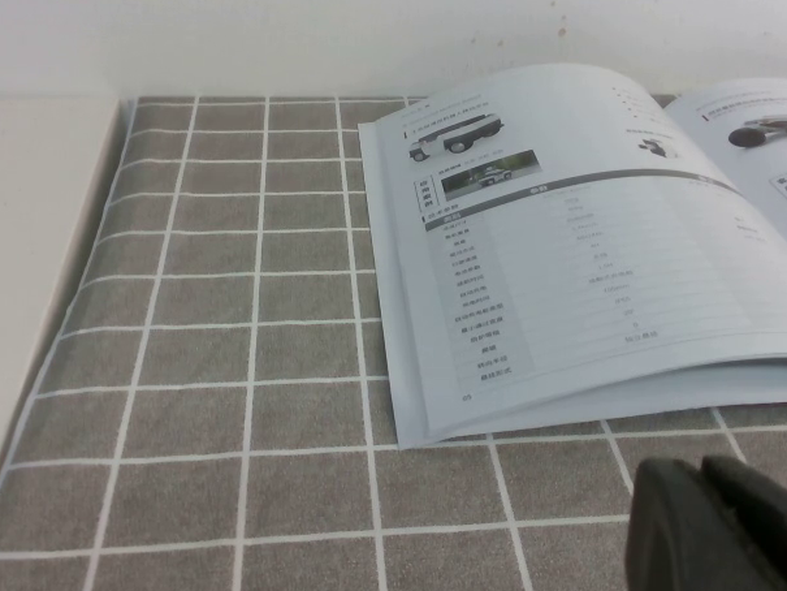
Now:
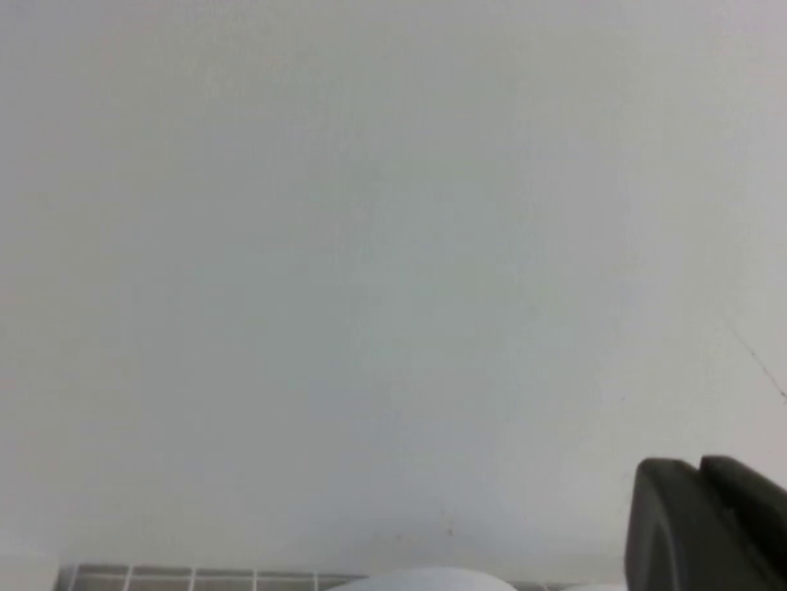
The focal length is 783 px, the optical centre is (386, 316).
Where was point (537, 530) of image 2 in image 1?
[673, 16]
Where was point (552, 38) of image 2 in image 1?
out of view
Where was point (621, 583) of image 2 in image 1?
[770, 83]
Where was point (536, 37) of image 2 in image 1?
out of view
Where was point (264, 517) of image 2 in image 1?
[339, 21]
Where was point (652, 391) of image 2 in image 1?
out of view
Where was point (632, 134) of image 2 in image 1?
out of view
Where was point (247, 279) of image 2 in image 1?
out of view
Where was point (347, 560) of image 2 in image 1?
[441, 75]
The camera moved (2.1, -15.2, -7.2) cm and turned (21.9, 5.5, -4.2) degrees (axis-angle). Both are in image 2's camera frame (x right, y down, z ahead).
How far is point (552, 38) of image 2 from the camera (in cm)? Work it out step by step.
Match in image 1: out of view, so can't triangulate
Estimated depth ≈ 48.3 cm
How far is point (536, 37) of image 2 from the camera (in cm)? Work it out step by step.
Match in image 1: out of view, so can't triangulate
Estimated depth ≈ 48.1 cm
